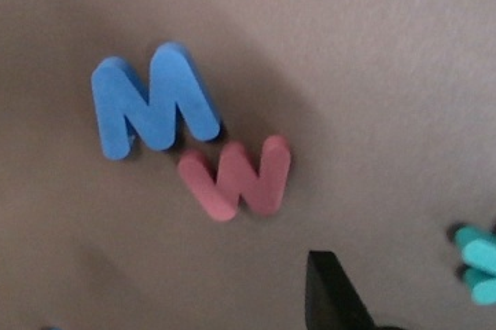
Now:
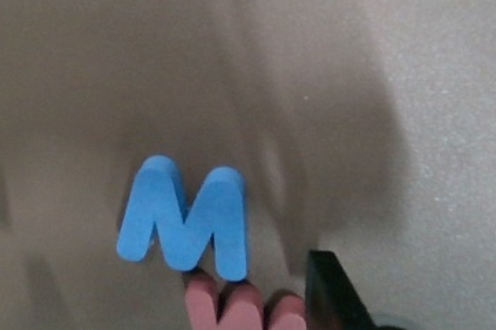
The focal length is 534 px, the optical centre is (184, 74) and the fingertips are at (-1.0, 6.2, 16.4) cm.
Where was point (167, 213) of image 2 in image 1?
[131, 102]
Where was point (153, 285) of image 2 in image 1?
[151, 176]
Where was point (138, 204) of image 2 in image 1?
[104, 105]
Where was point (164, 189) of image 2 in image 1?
[119, 81]
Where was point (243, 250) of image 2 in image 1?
[208, 108]
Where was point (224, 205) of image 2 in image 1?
[175, 73]
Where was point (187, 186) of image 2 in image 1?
[139, 72]
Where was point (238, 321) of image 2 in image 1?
[231, 174]
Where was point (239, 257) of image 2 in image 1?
[207, 115]
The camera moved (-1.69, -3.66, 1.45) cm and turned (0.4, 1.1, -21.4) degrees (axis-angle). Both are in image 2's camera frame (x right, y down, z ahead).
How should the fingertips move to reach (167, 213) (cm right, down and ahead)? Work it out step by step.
In image 1: (131, 102)
Lens distortion: small
Without the rotation = (131, 102) rotated by (-0.4, -1.1, 21.4) degrees = (114, 82)
Disparity in y = 82 - 213 = -131 px
Pixels from centre = 82 - 74 = 8 px
Depth = (focal length * move down - pixels from centre * move ahead) / disparity = (534 * (-3.66) - 8 * 1.45) / (-131) = (-1954.44 - 11.6) / (-131) = -1966.04 / (-131) = 15.0 cm
Right of the camera = (x - centre x) * depth / focal length = (167 - 184) * 15.0 / 534 = -0.5 cm
Down from the camera = (y - centre y) * depth / focal length = (213 - 74) * 15.0 / 534 = 3.9 cm
Offset = (right, down, depth) - fingertips = (-0.5, 3.9, 15.0) - (-1.0, 6.2, 16.4) = (0.5, -2.3, -1.4) cm
If I closed now, would that point be between the fingertips? no
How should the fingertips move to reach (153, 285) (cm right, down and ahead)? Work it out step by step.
In image 1: (151, 176)
Lens distortion: small
Without the rotation = (151, 176) rotated by (-0.4, -1.1, 21.4) degrees = (105, 159)
Disparity in y = 159 - 285 = -126 px
Pixels from centre = 159 - 74 = 85 px
Depth = (focal length * move down - pixels from centre * move ahead) / disparity = (534 * (-3.66) - 85 * 1.45) / (-126) = (-1954.44 - 123.25) / (-126) = -2077.69 / (-126) = 16.5 cm
Right of the camera = (x - centre x) * depth / focal length = (153 - 184) * 16.5 / 534 = -1.0 cm
Down from the camera = (y - centre y) * depth / focal length = (285 - 74) * 16.5 / 534 = 6.5 cm
Offset = (right, down, depth) - fingertips = (-1.0, 6.5, 16.5) - (-1.0, 6.2, 16.4) = (0.0, 0.3, 0.1) cm
If I closed now, would that point be between the fingertips? yes
